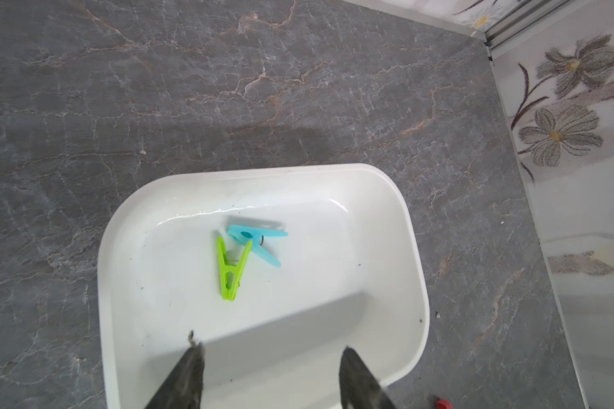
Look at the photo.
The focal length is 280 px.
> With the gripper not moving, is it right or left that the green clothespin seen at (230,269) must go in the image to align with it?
Right
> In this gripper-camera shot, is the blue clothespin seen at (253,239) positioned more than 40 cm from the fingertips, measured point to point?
No
